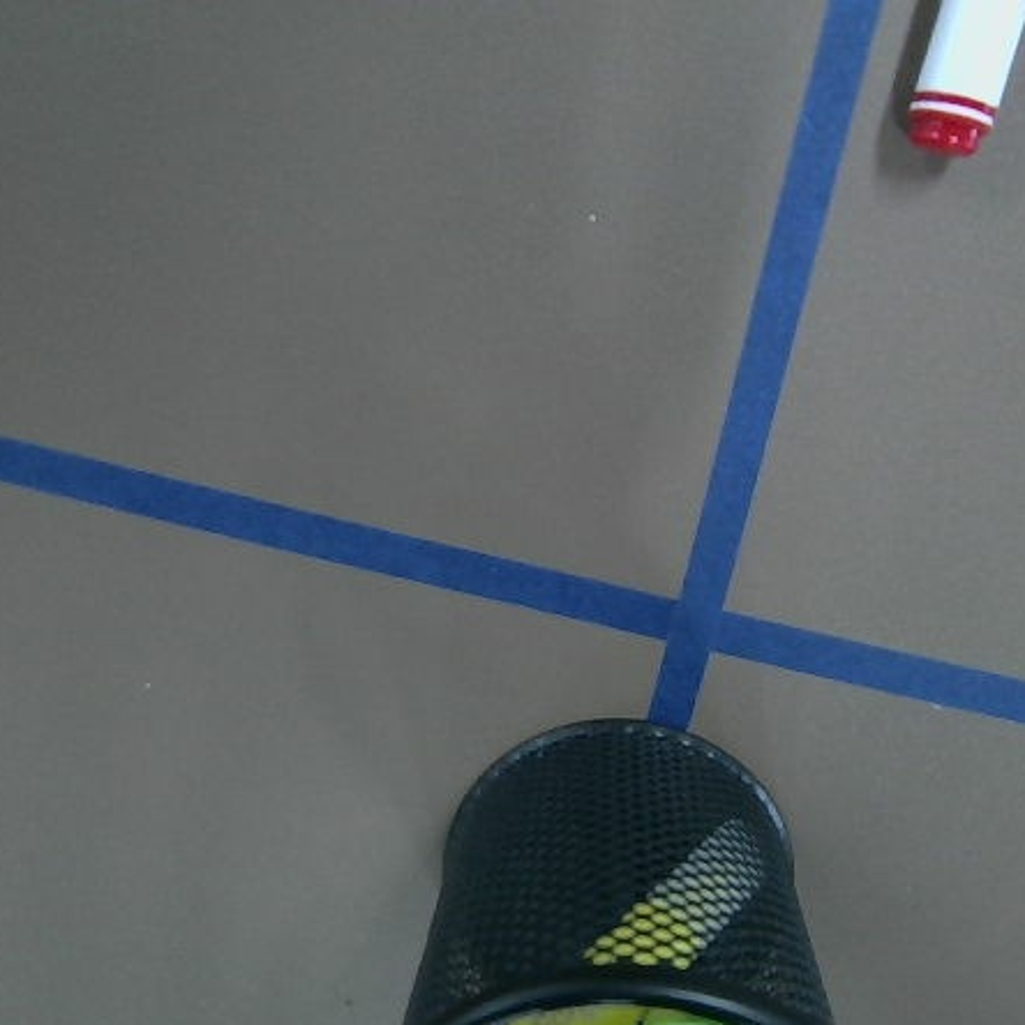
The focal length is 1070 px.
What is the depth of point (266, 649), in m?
0.240
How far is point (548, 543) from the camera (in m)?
0.232
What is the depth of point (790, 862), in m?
0.242
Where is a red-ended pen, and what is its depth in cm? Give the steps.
Position in the image: (975, 35)
Opposite edges: (926, 59), (1006, 83)
Span in the image = √((1006 − 926)² + (83 − 59)²) = 84 px
Actual span ≈ 1.5 cm
Distance from the camera = focal length × actual span ÷ span in the image = 1070 × 1.5 ÷ 84 = 19.1 cm
